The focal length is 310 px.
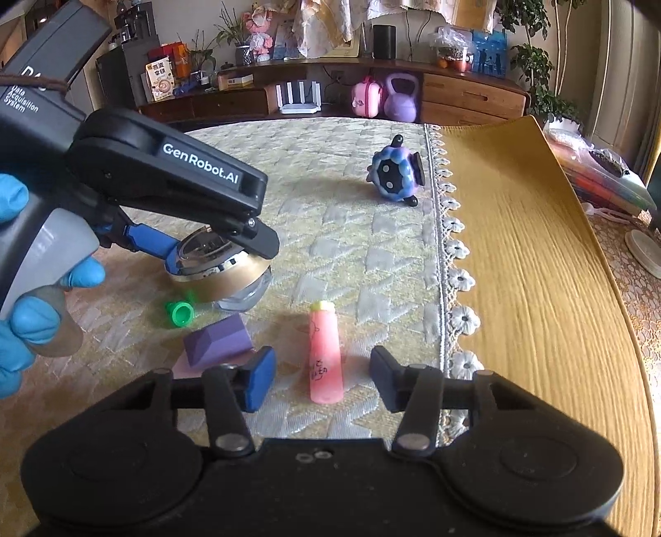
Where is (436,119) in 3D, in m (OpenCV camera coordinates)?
(0.536, -0.781, 1.258)

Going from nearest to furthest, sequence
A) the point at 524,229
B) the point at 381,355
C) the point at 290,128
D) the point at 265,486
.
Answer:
the point at 265,486 < the point at 381,355 < the point at 524,229 < the point at 290,128

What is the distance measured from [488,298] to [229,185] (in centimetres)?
17.9

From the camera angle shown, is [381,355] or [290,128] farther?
[290,128]

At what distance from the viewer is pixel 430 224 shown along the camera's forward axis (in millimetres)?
253

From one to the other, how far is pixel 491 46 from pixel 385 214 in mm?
1641

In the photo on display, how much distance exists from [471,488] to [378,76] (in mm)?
1696

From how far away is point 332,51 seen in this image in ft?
4.469

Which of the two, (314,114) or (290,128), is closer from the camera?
(290,128)

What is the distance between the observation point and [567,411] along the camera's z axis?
129mm

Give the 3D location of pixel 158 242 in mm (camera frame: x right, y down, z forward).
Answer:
(-120, -29, 198)

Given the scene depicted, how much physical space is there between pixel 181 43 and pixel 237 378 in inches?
99.28

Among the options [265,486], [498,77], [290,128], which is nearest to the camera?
[265,486]

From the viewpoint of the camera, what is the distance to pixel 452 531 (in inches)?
1.31

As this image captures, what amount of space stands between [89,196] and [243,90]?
177.1 centimetres

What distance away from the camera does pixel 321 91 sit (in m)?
1.548

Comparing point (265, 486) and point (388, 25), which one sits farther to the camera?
point (388, 25)

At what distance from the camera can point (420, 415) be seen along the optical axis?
0.218 ft

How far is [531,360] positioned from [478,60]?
67.65 inches

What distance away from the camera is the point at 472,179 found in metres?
0.312

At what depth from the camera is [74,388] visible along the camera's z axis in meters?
0.152

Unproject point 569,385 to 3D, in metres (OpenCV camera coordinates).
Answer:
(0.155, 0.065, 0.141)

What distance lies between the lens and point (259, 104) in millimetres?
1523
